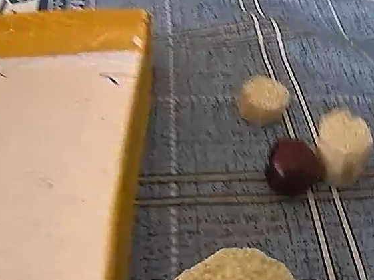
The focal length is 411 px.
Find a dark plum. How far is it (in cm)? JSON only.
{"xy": [292, 165], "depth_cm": 20.4}
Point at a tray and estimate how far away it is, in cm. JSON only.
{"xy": [129, 150], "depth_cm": 17.6}
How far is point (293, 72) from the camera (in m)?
0.295
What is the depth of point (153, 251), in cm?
18.6
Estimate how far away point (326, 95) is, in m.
0.279
